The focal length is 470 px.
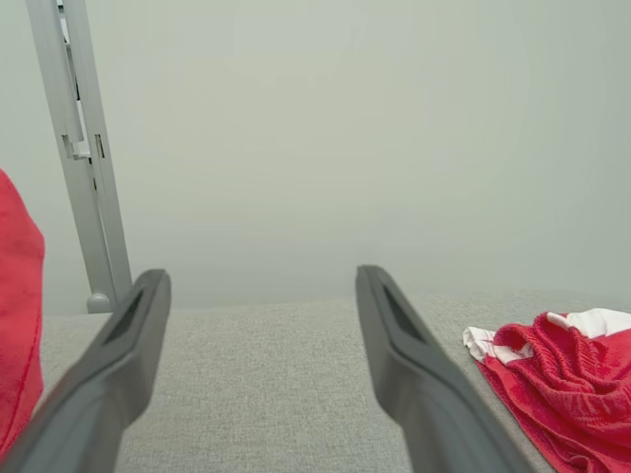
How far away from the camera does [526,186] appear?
2.499 ft

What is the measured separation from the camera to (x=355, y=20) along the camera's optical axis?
0.645 metres

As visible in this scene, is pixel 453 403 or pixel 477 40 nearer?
pixel 453 403

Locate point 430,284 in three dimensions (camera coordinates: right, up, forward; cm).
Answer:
(18.5, -7.9, 80.1)

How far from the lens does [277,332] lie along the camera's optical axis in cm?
41.6

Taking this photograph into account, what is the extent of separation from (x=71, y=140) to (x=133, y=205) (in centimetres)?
13.1

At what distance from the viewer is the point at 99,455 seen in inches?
2.56

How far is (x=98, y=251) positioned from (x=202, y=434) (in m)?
0.518

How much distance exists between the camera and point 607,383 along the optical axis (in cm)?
29.6

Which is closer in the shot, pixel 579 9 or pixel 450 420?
pixel 450 420

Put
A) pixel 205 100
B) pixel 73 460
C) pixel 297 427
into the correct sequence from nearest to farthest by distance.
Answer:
pixel 73 460 → pixel 297 427 → pixel 205 100

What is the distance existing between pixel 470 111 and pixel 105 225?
0.572m

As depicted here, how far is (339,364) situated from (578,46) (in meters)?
0.595

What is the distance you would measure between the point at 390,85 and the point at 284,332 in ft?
1.371

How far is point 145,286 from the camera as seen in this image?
9.7 cm

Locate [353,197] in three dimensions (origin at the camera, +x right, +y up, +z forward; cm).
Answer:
(5.5, 5.9, 73.2)

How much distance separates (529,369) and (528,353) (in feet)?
0.101

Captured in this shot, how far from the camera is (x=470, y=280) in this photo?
810mm

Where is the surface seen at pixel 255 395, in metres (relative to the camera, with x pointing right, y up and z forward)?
(-0.043, -0.113, 0.329)

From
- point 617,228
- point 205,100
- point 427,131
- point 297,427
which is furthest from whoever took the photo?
point 617,228

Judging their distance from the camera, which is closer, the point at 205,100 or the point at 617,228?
the point at 205,100

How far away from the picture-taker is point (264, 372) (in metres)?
0.354

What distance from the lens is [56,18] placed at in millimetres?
592
